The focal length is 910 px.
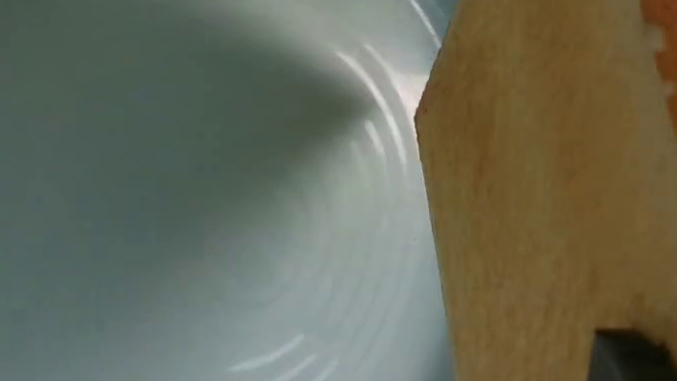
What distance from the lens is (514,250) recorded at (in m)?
0.145

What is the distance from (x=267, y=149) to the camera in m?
0.199

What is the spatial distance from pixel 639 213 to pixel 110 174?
0.110 metres

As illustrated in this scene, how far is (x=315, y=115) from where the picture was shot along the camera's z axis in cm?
20.5

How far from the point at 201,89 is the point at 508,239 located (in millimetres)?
74

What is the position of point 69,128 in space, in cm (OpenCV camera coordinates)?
(-5.1, -1.2, 17.1)

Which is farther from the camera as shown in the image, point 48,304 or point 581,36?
point 48,304

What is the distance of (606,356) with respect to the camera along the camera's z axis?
0.355 ft

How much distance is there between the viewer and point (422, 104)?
202 millimetres

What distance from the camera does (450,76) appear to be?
0.584 ft

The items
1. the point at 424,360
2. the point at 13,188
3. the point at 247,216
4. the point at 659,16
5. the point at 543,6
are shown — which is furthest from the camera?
the point at 424,360

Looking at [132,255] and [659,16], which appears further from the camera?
[132,255]

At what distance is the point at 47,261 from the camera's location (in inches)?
6.78

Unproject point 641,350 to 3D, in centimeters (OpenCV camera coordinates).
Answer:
(3.5, 1.8, 10.6)

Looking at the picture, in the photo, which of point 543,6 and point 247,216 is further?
point 247,216

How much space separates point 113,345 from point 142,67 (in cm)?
5.6

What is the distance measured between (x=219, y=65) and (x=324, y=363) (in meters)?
0.076

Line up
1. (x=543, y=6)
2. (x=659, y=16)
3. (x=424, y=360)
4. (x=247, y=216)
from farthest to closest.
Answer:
1. (x=424, y=360)
2. (x=247, y=216)
3. (x=543, y=6)
4. (x=659, y=16)

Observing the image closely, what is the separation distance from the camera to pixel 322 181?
0.684 ft

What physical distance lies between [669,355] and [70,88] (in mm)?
116

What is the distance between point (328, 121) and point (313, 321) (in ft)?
0.154

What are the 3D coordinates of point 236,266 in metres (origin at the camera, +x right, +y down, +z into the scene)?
(-0.022, 0.017, 0.199)

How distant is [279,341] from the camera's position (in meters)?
0.208
